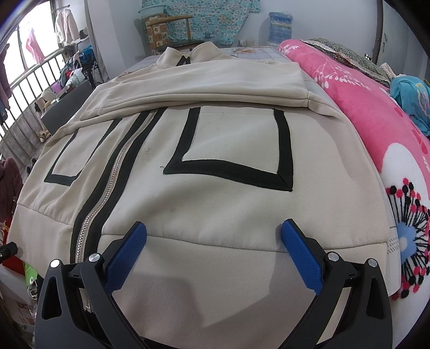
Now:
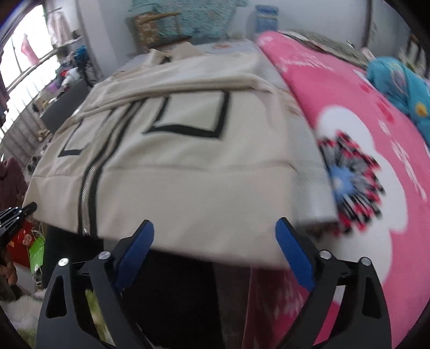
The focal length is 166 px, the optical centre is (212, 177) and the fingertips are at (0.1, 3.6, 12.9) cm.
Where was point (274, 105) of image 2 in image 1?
[347, 138]
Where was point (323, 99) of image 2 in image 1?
[382, 132]
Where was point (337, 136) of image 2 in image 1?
[404, 184]
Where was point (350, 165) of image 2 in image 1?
[417, 223]
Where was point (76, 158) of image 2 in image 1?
[65, 191]
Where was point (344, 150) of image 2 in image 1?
[410, 203]
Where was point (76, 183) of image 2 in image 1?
[65, 237]
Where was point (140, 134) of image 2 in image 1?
[159, 171]
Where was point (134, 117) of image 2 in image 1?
[147, 135]
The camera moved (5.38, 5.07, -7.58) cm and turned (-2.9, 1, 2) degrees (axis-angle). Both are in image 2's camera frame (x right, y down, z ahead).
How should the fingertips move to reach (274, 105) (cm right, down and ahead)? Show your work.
Match in image 1: (347, 138)
Lens distortion: too large to triangulate
Estimated depth ≈ 21.0 cm
Right of the camera ≈ 8.9 cm
Down from the camera ≈ -10.4 cm
From the fingertips = (right, down, depth) − fingertips = (8.9, -10.4, 21.0) − (0.1, 3.6, 12.9) = (8.8, -14.0, 8.1) cm
Between the fingers? no
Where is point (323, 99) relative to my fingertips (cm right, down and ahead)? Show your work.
Match in image 1: (382, 132)
Lens distortion: too large to triangulate
Estimated depth ≈ 21.3 cm
Right of the camera ≈ 18.8 cm
Down from the camera ≈ -13.3 cm
From the fingertips = (right, down, depth) − fingertips = (18.8, -13.3, 21.3) − (0.1, 3.6, 12.9) = (18.7, -16.9, 8.4) cm
Between the fingers? no
